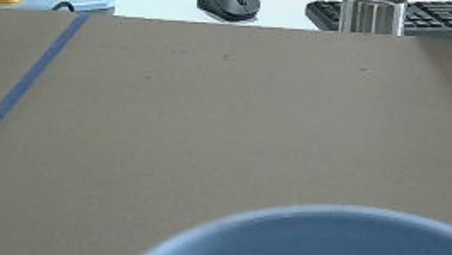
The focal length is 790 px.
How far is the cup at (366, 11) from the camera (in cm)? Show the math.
True size ≈ 5.5 cm
Edges: (341, 10), (405, 14)
Apparent size = √((405 - 341)² + (14 - 10)²) = 64 px
Depth = focal length × true size / apparent size = 790 × 5.5 / 64 = 67.9 cm
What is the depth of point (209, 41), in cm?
61.6
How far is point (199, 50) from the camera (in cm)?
59.3
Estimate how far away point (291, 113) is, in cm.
49.2
